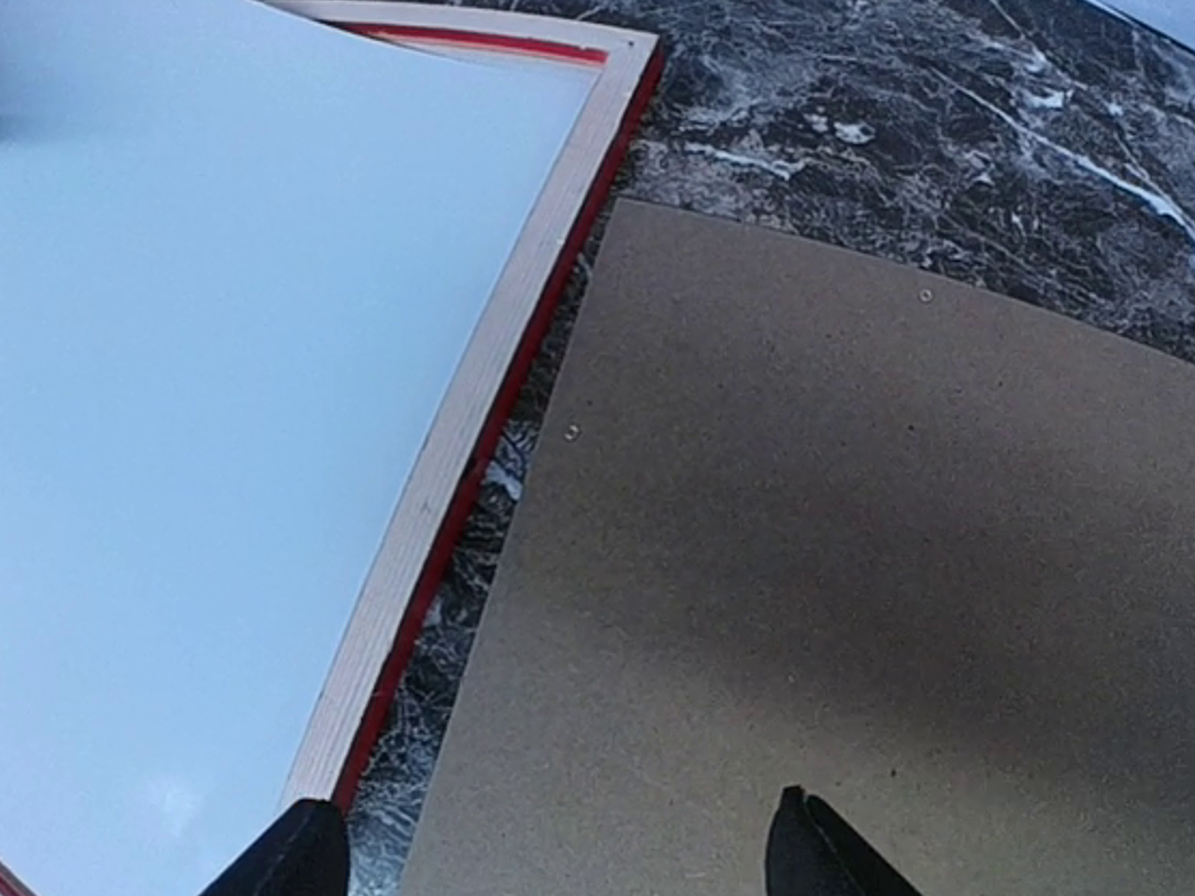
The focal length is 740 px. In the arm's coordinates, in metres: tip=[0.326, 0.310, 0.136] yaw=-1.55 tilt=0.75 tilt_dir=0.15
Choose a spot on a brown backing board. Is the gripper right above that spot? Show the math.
Brown backing board: pixel (877, 533)
Spot straight below the gripper: (606, 756)
Error right in the image: about 0.086 m
Error up in the image: about 0.063 m
Image right, in the arm's axes = (cos(yaw), sin(yaw)) = (cos(-1.55), sin(-1.55)) = (0.021, -1.000)
Image up, in the arm's axes = (-sin(yaw), cos(yaw)) = (1.000, 0.021)
Move = error right * image right + error up * image up = 0.086 * (0.021, -1.000) + 0.063 * (1.000, 0.021) = (0.065, -0.085) m
New position = tip + move = (0.326, 0.310) + (0.065, -0.085) = (0.391, 0.225) m
Distance to move = sqrt(0.065^2 + (-0.085)^2) = 0.107 m
Lined up (within 0.02 m)? 0.107 >= 0.02, so no
